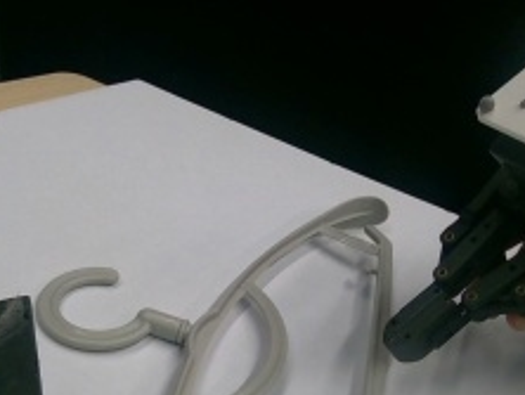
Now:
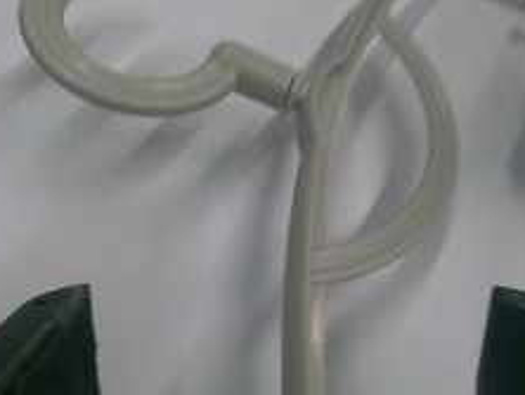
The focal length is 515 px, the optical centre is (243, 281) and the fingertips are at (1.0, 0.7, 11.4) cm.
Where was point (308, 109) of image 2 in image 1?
[187, 341]
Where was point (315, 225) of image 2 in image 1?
out of view
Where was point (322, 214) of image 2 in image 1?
[187, 393]
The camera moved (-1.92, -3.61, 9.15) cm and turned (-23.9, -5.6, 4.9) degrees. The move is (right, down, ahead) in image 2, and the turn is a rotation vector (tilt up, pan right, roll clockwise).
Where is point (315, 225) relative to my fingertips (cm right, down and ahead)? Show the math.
In image 1: out of view, so can't triangulate
Estimated depth ≈ 16.0 cm
Right of the camera = (x - centre x) × depth / focal length = (315 - 243) × 16.0 / 515 = 2.2 cm
Down from the camera = (y - centre y) × depth / focal length = (225 - 281) × 16.0 / 515 = -1.7 cm
Offset = (right, down, depth) - fingertips = (2.2, -1.7, 16.0) - (1.0, 0.7, 11.4) = (1.2, -2.4, 4.6) cm
Between the fingers? no
